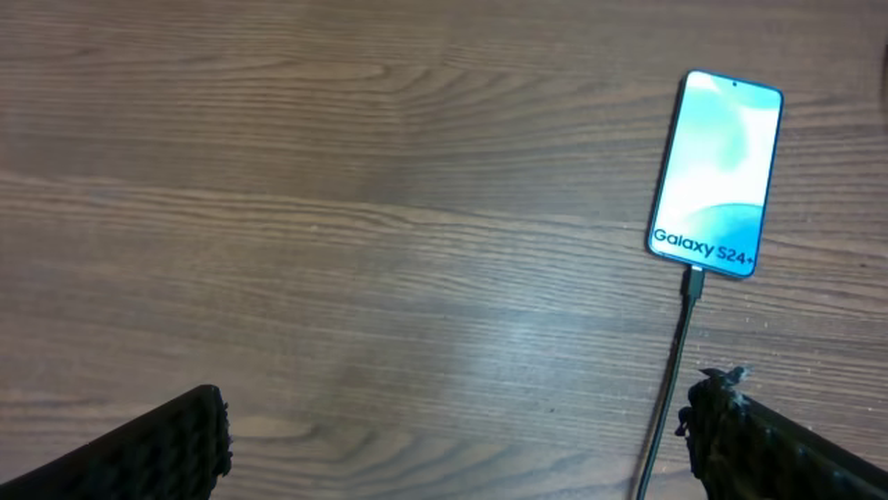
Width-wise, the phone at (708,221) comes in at 7.5 centimeters.
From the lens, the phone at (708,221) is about 32.5 centimeters away.
